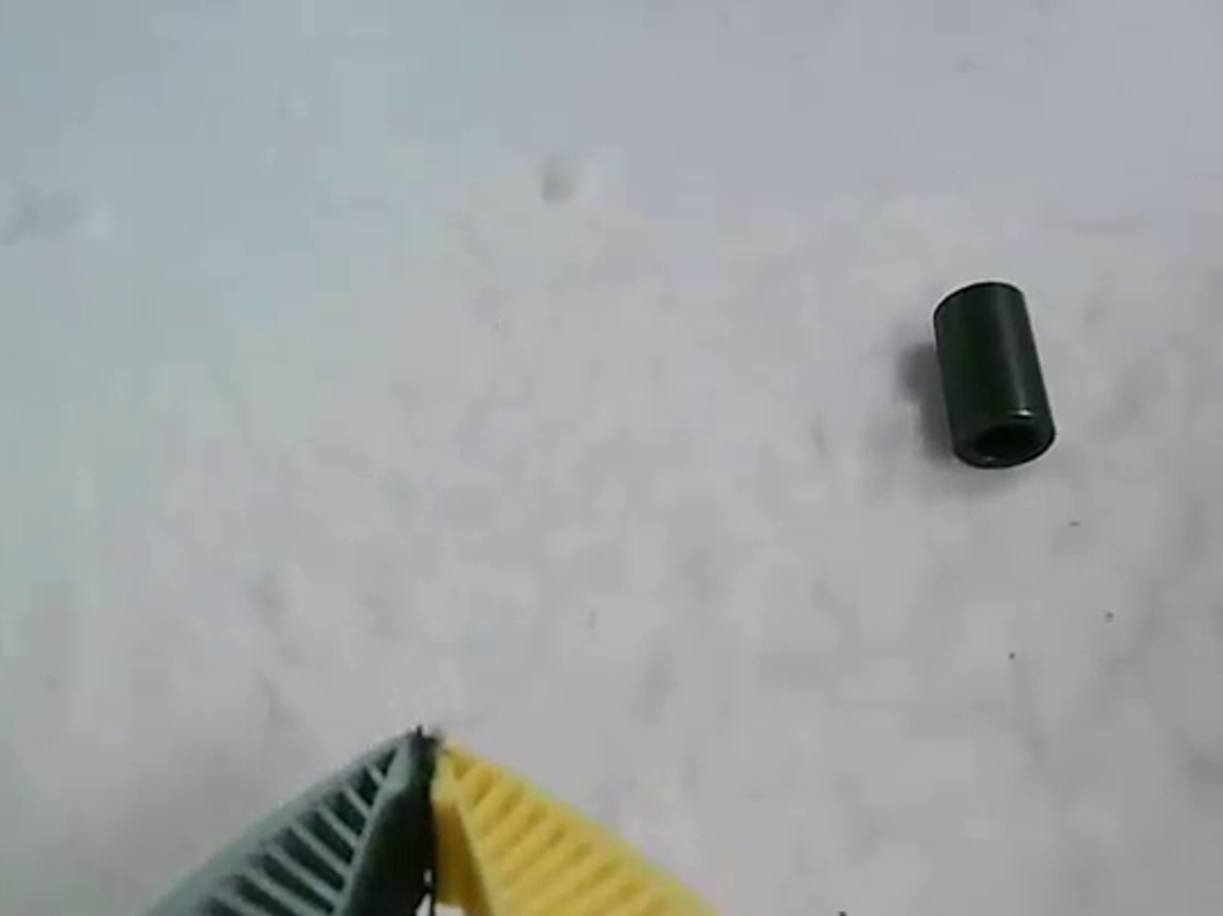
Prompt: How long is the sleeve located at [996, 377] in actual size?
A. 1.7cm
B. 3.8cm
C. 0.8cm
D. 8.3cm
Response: B.

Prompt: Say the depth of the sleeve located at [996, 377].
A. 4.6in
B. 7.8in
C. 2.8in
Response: B.

